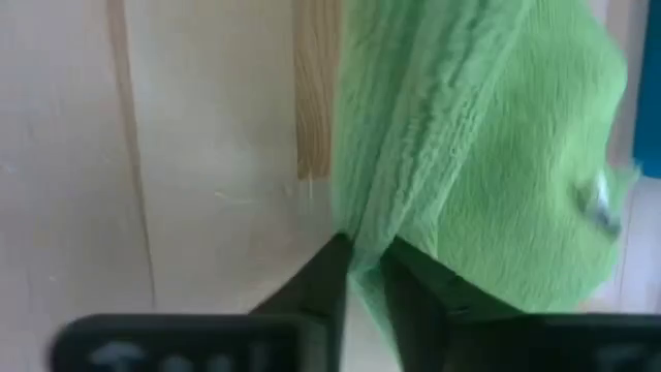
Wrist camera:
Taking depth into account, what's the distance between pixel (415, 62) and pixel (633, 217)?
~21.6 centimeters

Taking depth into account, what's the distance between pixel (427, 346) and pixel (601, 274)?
~12.6 centimeters

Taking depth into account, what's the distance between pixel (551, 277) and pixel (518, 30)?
~9.9 centimeters

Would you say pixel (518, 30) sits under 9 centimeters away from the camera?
no

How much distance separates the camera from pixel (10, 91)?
About 7.4 centimeters from the camera.

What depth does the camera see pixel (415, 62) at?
Maybe 9.9 centimeters.

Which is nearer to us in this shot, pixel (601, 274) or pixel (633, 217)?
It's pixel (601, 274).

